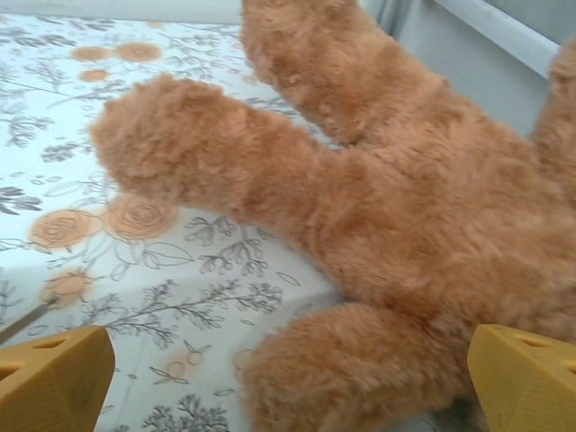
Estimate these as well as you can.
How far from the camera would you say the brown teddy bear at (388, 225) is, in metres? 0.143 m
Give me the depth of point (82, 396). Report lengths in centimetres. 8.2 cm
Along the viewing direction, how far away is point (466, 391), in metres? 0.133 m
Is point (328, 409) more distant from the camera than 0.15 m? no
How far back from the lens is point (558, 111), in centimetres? 14.3 cm
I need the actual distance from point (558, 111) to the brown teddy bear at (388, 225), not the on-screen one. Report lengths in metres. 0.084 m
